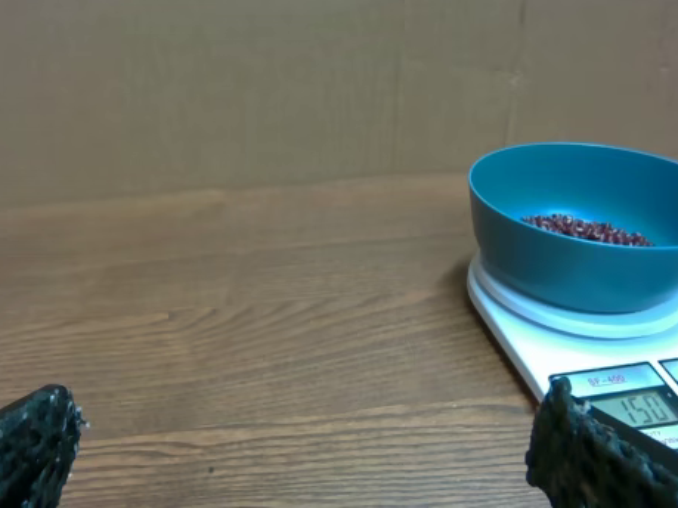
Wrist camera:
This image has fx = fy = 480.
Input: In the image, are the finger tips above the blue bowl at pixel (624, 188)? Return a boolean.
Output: False.
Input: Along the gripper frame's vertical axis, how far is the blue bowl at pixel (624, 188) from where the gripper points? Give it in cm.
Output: The up/down move of the end effector in its own frame that lines it up with the blue bowl at pixel (624, 188) is 5.7 centimeters down.
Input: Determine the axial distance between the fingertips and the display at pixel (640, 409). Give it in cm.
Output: 13.0 centimeters forward.
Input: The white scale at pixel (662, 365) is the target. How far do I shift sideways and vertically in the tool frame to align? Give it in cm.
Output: It's 21.6 centimeters to the right and 12.4 centimeters down in the gripper's frame.
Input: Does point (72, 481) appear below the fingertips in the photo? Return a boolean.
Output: True.
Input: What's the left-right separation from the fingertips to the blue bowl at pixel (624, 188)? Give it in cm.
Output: It comes to 25.1 centimeters to the right.
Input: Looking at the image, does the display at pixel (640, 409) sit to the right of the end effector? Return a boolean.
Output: true
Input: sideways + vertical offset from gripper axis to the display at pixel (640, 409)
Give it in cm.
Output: The alignment correction needed for the display at pixel (640, 409) in the gripper frame is 18.6 centimeters to the right and 13.1 centimeters down.
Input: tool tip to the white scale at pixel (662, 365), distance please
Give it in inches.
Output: It's 11.6 inches.
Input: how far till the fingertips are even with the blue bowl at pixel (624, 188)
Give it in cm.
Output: The blue bowl at pixel (624, 188): 29.4 centimeters.
